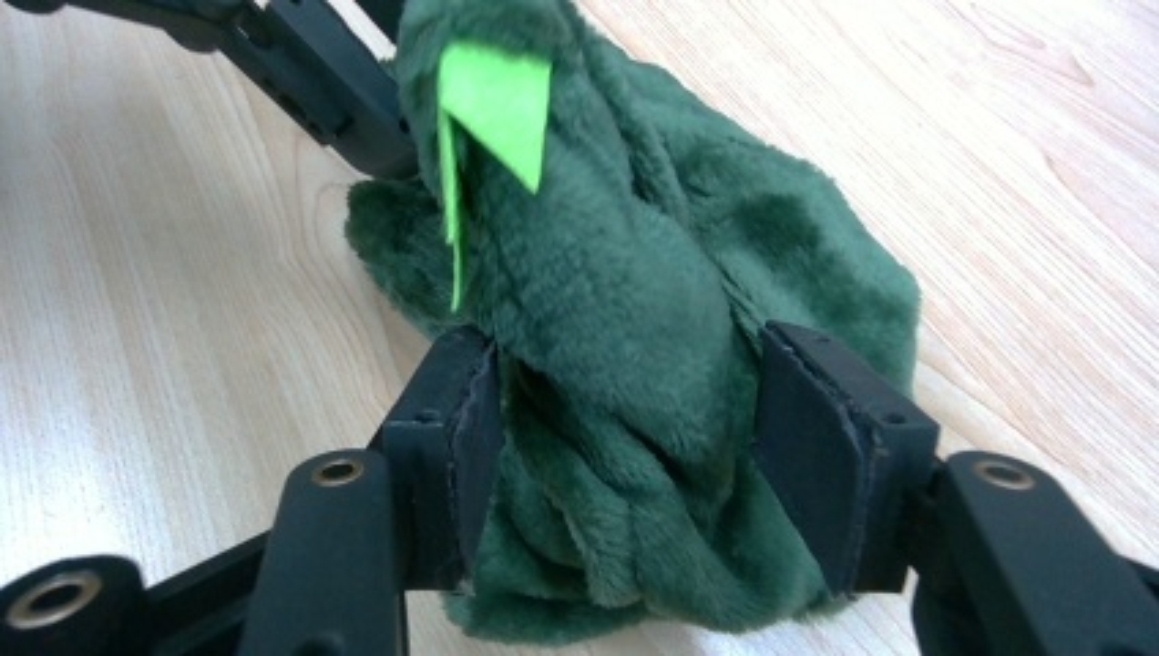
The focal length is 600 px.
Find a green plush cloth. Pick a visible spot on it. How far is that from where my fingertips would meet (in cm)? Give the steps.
Where the fingertips would meet: at (625, 362), depth ≈ 11.2 cm
Green plush cloth: at (616, 312), depth ≈ 10.1 cm
Ahead = object depth − fingertip depth = 10.1 − 11.2 = -1.1 cm
Right of the fingertips ≈ -0.2 cm
Down from the fingertips ≈ -0.9 cm
Straight-line distance = √(ahead² + right² + down²) = √((-1.1)² + (-0.2)² + (-0.9)²) = 1.4 cm
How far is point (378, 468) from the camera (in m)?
0.07
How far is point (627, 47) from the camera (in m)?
0.24
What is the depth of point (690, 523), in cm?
10.2
